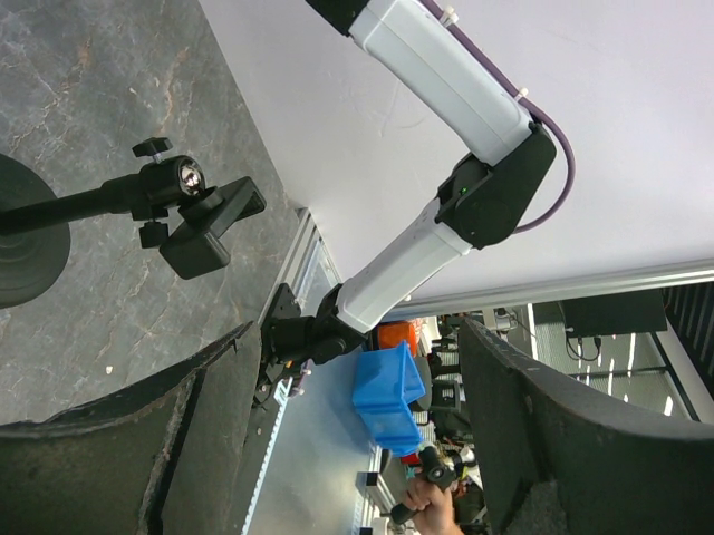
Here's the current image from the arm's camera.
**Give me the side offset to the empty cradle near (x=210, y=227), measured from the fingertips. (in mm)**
Left: 81 millimetres

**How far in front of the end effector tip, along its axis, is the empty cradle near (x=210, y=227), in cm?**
8.7 centimetres

